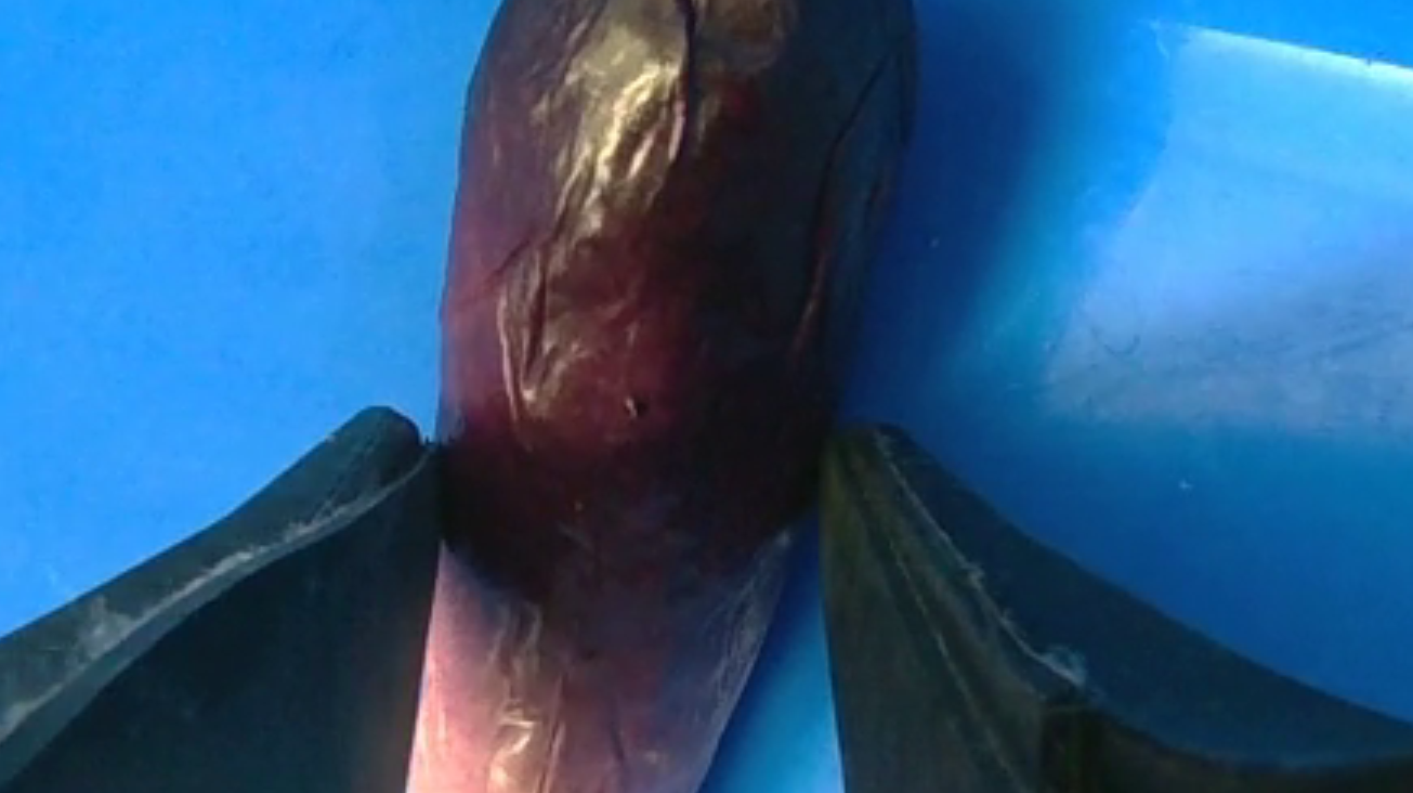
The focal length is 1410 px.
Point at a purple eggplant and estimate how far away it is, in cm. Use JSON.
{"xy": [696, 82], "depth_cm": 11.2}
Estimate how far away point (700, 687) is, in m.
0.14
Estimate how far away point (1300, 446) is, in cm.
12.4
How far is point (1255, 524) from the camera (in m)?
0.13
